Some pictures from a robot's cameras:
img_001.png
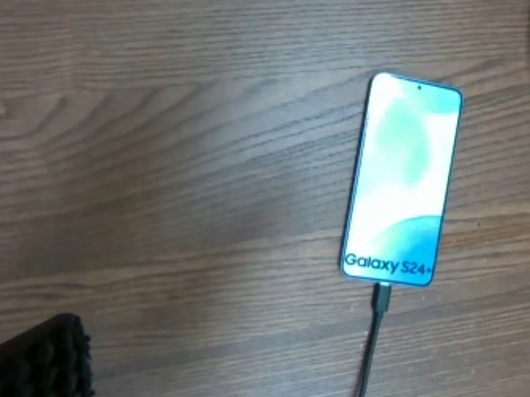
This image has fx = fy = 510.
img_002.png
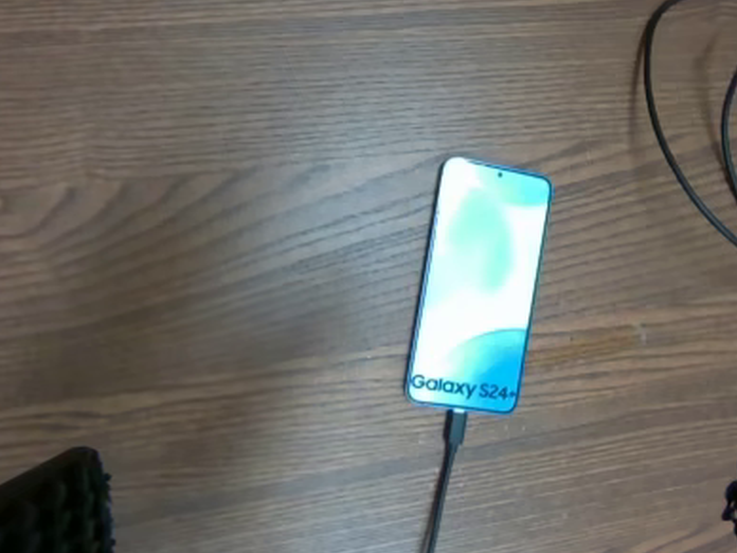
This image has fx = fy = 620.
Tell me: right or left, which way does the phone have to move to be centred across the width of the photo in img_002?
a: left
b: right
a

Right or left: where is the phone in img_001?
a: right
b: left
a

